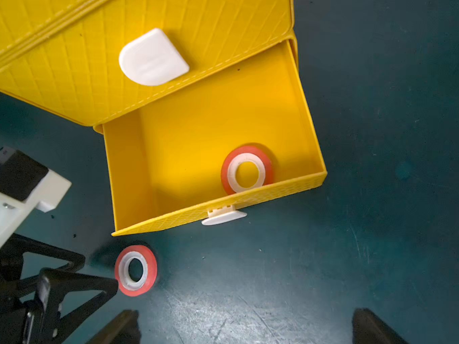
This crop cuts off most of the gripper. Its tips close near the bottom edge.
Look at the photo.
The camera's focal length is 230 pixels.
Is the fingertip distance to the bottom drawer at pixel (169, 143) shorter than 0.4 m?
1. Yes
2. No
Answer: 1
